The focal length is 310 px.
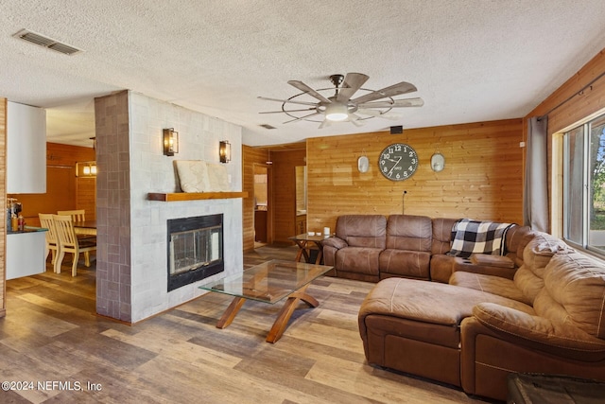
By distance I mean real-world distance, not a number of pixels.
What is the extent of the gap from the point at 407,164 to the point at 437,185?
0.60 meters

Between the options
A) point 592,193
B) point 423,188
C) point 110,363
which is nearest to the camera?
point 110,363

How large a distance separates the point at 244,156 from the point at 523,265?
5.58 metres

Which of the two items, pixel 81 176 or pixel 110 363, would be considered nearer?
pixel 110 363

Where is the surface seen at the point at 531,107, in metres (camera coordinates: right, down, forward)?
(2.94, -1.21, 3.93)

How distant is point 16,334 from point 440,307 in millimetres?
3876

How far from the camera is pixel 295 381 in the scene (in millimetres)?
2236

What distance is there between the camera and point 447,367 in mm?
2123

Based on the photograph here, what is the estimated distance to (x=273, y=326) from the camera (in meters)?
2.90

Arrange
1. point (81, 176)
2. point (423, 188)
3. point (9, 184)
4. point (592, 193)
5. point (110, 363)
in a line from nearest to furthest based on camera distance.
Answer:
point (110, 363) < point (592, 193) < point (9, 184) < point (423, 188) < point (81, 176)

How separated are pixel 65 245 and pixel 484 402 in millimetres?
6159

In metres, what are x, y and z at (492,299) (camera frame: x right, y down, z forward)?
(1.54, 0.79, 2.48)

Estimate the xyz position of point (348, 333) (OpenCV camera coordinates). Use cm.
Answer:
(45, 128, 298)

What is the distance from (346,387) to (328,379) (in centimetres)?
15

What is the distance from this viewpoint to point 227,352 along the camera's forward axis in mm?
2637

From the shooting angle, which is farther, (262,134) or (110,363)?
(262,134)

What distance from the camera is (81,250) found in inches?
206

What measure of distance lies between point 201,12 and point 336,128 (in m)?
3.57

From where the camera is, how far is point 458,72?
272 centimetres

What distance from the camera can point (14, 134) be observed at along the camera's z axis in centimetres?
350

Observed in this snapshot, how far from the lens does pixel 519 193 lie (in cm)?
462

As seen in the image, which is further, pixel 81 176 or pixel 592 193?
pixel 81 176

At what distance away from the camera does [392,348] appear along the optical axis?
2283 mm
